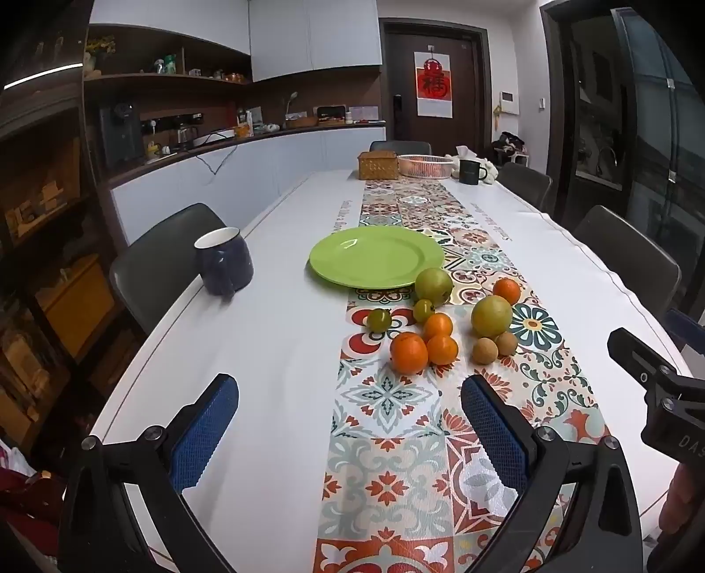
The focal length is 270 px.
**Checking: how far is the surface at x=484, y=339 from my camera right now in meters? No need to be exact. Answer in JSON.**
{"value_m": 0.26}

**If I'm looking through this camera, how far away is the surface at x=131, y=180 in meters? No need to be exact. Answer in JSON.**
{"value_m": 0.65}

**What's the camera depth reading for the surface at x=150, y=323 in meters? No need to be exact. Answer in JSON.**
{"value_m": 0.36}

